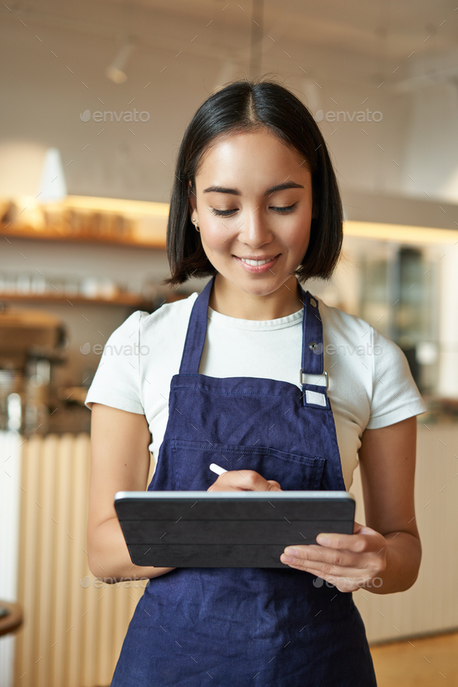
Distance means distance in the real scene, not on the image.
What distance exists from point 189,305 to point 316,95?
4.19 metres

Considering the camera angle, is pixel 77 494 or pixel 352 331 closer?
pixel 352 331

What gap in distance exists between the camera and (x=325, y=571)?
2.90 feet

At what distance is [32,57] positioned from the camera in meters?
4.59

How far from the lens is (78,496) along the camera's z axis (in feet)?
8.06

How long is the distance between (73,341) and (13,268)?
0.70 metres

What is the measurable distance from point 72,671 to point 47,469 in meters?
0.79

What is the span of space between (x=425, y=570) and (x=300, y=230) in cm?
267

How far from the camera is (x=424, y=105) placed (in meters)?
5.48

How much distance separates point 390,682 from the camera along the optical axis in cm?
287

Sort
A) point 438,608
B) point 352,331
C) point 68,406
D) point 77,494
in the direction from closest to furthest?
point 352,331, point 77,494, point 438,608, point 68,406

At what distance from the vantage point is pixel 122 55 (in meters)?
4.12

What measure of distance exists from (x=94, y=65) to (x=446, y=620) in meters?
4.23

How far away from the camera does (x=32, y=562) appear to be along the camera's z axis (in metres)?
2.41

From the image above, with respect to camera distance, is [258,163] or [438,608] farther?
[438,608]

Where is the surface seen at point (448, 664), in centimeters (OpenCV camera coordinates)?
(103, 151, 303)

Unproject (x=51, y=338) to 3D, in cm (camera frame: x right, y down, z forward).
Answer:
(-122, -4, 443)

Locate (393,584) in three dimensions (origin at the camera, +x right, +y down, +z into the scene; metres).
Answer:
(0.27, 0.40, 1.06)

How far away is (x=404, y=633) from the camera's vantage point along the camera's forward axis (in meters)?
3.18

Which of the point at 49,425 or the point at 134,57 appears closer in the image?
the point at 49,425

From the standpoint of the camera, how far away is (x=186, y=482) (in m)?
1.03

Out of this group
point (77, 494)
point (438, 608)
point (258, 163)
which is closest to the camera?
point (258, 163)

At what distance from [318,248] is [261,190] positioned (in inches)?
8.6
